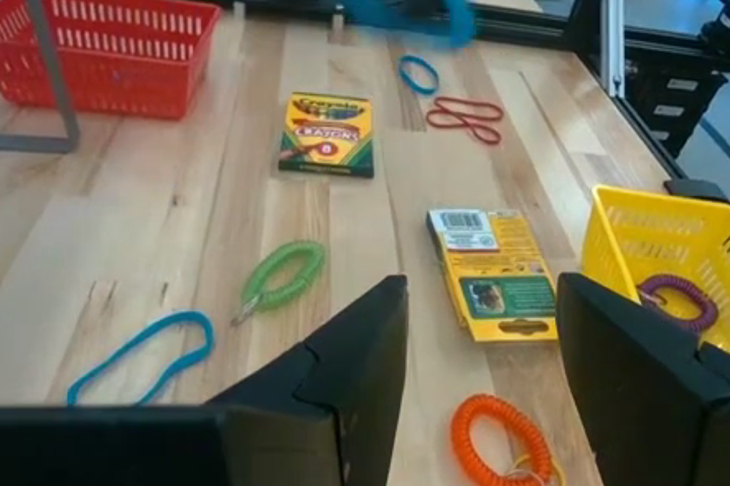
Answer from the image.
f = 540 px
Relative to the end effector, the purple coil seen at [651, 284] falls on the right.
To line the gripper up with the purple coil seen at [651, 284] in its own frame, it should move 5.4 in to the right and 4.9 in down.
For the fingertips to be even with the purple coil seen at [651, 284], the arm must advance 9.3 in.
